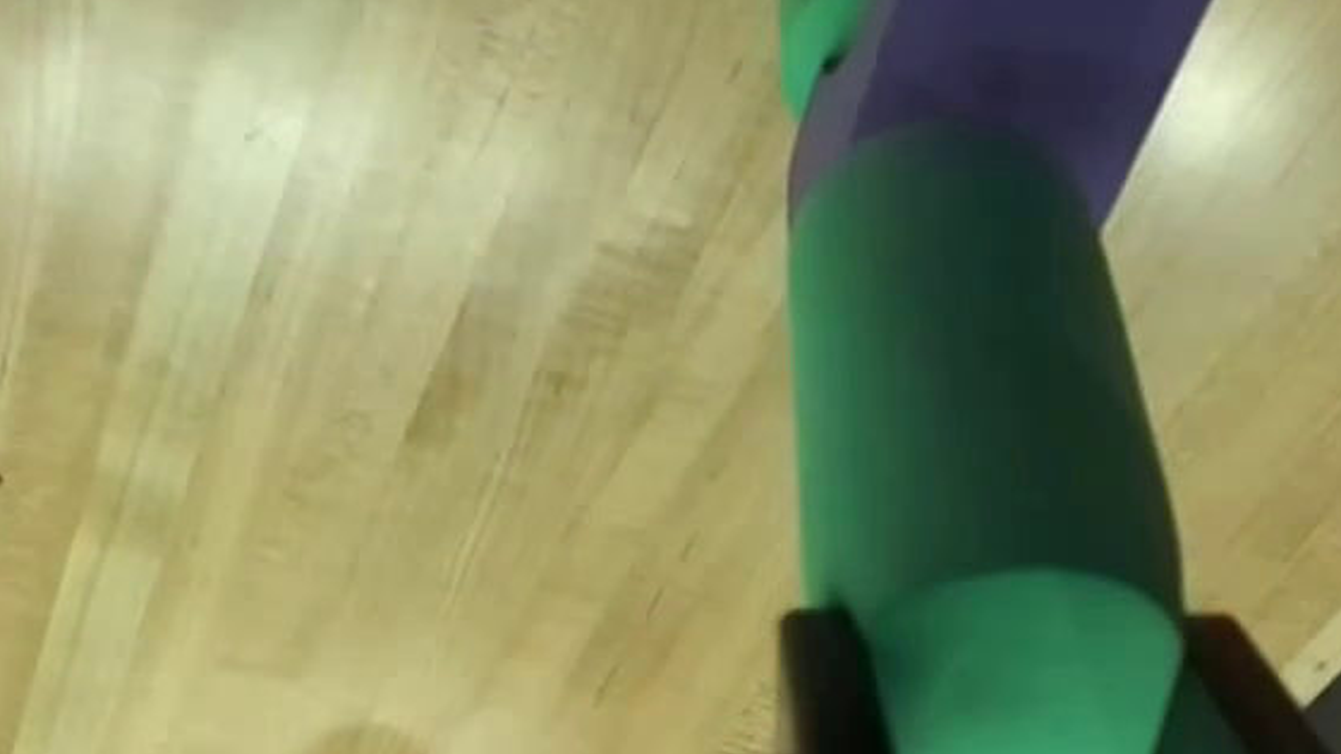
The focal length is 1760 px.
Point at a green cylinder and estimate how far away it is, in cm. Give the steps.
Position in the image: (985, 503)
Edge pixels: (800, 509), (1152, 439)
Apparent size = sqrt((1152 - 800)**2 + (509 - 439)**2) = 359 px
Real size ~ 3.5 cm
Distance = focal length * real size / apparent size = 1760 * 3.5 / 359 = 17.2 cm
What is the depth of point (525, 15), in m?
0.42
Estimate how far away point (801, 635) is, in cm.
15.9
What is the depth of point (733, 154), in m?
0.45
